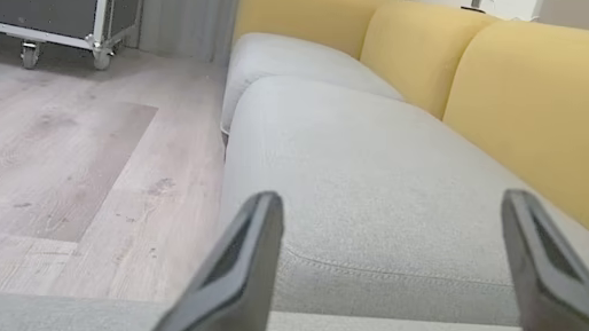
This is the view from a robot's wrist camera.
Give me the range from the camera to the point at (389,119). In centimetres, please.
125 cm
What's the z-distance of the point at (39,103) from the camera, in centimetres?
204 cm
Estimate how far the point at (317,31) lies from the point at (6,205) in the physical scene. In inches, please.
69 in
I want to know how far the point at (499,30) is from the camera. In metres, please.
1.47 m
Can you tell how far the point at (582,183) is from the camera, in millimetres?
954 mm
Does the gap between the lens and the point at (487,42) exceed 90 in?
no
